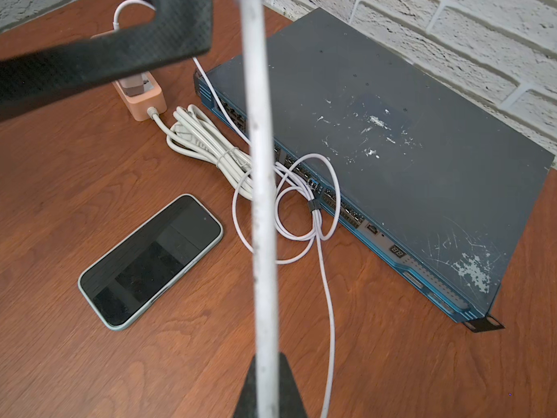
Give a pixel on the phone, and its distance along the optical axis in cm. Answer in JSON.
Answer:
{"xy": [151, 262], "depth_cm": 29.4}

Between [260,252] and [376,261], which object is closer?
[260,252]

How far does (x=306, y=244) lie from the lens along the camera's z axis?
1.119ft

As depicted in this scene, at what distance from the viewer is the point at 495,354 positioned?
12.24 inches

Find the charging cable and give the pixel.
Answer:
(313, 205)

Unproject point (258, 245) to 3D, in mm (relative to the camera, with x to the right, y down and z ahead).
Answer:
(-5, 8, 62)

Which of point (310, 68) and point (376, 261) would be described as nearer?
point (376, 261)

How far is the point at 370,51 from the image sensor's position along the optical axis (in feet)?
1.569

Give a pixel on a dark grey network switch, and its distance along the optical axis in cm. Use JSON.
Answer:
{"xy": [401, 145], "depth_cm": 38.5}

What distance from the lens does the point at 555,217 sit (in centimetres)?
42.0

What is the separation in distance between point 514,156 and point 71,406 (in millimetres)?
597

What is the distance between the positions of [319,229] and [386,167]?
124mm

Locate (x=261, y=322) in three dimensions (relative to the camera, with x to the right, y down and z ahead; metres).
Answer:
(-0.004, 0.025, 0.064)

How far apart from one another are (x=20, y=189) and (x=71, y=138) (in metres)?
0.087

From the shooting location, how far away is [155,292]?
0.916 ft

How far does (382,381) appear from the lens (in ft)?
0.923

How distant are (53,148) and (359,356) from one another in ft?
1.470

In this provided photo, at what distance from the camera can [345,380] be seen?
0.277 m

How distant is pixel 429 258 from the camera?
30.6 centimetres

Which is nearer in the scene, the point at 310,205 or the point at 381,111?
the point at 310,205
